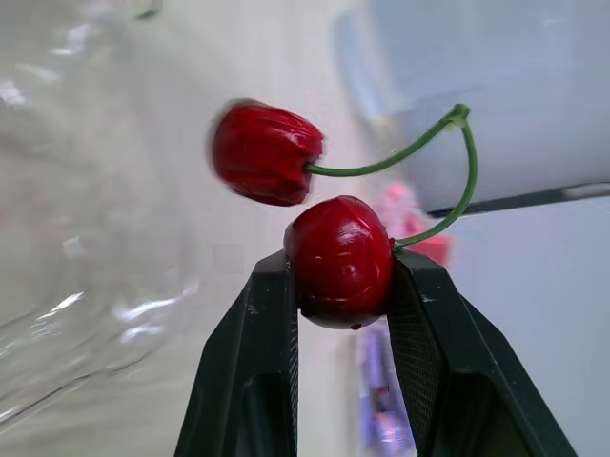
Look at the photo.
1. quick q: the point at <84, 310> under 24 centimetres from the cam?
yes
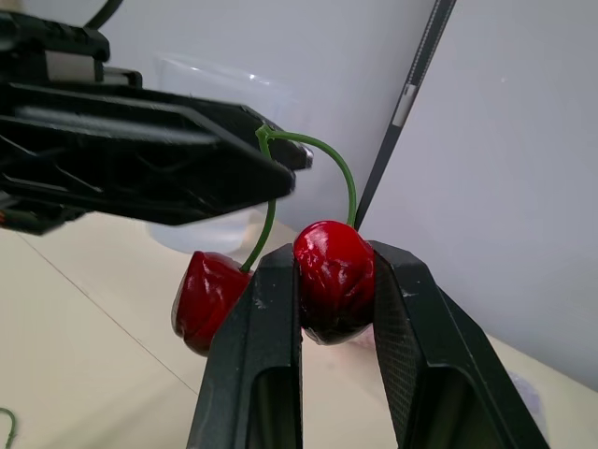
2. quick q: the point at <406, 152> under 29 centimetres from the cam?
no
